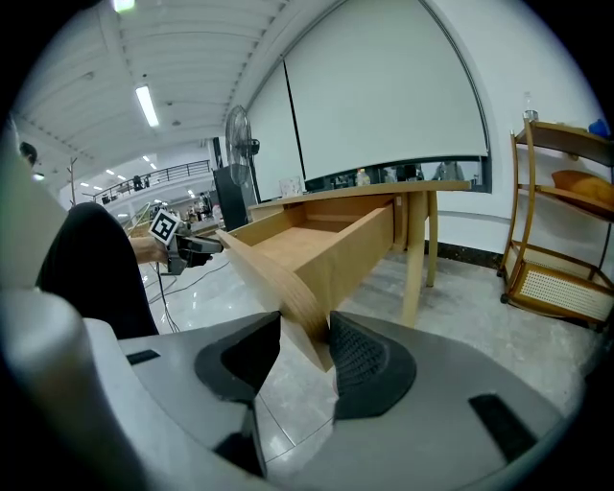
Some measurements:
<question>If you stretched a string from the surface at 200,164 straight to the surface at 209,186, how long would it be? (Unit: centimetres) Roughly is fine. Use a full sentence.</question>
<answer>Measured point to point, the surface at 200,164 and the surface at 209,186 are 131 cm apart.</answer>
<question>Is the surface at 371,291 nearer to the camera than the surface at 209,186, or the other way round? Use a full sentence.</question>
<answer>In the depth comparison of the surface at 209,186 and the surface at 371,291, the closer one is the surface at 371,291.</answer>
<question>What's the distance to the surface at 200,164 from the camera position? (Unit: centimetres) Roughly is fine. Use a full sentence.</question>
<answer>From the viewpoint of this photo, the surface at 200,164 is 624 cm away.</answer>
